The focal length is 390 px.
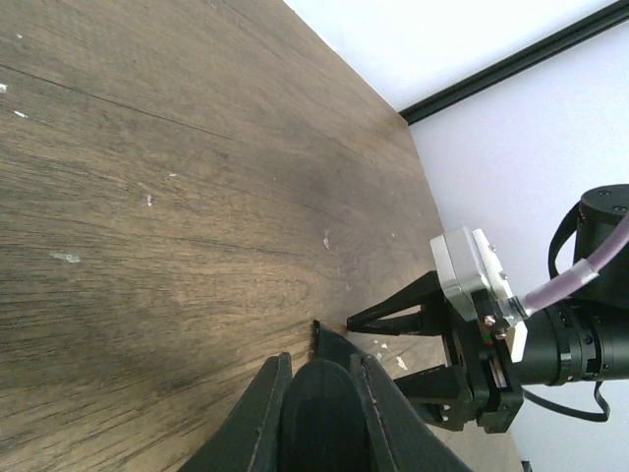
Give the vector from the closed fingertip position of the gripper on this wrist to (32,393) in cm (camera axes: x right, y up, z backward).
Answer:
(-9.0, -1.4, -2.4)

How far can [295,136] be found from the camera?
34.0 centimetres

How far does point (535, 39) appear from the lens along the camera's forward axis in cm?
71.8

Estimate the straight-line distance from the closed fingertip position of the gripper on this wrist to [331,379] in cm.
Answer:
1.6

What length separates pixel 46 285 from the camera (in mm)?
133

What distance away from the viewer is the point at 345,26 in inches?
21.97

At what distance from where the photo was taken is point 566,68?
0.718 m

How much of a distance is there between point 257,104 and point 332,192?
0.359ft

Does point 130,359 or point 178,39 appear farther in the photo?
point 178,39

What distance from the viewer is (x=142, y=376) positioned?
0.152m

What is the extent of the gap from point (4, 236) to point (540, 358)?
28.1 centimetres

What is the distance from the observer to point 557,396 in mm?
698

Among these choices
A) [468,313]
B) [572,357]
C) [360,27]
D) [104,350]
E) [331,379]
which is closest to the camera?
[331,379]

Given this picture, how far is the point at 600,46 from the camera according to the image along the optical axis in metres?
0.694

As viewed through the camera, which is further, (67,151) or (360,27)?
(360,27)

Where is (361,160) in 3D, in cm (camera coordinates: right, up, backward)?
(5.3, 9.7, -47.5)

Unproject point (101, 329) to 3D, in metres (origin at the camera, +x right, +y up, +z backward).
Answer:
(-0.082, -0.034, -0.144)

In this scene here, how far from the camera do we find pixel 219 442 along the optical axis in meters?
0.057

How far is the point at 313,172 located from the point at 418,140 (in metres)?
0.573

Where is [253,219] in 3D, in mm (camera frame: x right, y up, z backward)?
(-42, 13, -248)

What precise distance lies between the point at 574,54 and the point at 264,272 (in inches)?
31.03

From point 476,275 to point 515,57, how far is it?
28.63 inches

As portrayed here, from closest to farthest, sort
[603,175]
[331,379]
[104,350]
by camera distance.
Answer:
[331,379]
[104,350]
[603,175]

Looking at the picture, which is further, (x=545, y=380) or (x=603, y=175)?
(x=603, y=175)

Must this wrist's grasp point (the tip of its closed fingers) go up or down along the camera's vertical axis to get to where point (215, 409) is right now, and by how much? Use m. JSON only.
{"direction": "down", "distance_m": 0.043}

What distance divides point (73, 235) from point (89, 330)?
3.7 centimetres

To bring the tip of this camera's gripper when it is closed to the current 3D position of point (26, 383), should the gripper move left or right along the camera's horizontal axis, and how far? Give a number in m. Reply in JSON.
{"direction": "left", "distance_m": 0.092}
